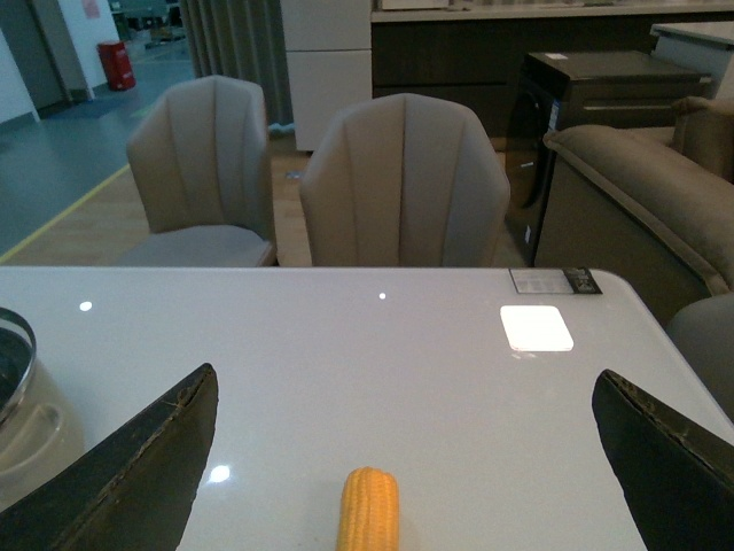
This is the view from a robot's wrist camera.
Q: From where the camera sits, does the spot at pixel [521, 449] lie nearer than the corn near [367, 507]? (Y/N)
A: N
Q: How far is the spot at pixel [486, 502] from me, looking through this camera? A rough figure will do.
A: 0.45m
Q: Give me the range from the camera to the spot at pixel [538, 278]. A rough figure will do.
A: 0.81m
